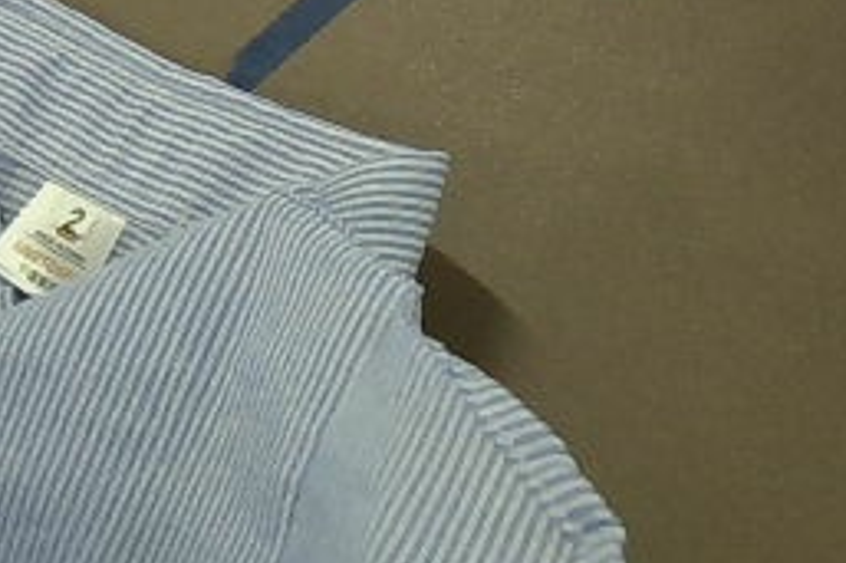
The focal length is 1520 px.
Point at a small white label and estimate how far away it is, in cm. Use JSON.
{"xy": [64, 232], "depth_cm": 31.6}
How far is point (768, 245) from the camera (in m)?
0.290
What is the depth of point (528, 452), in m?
0.255
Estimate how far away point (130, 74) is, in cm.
32.9
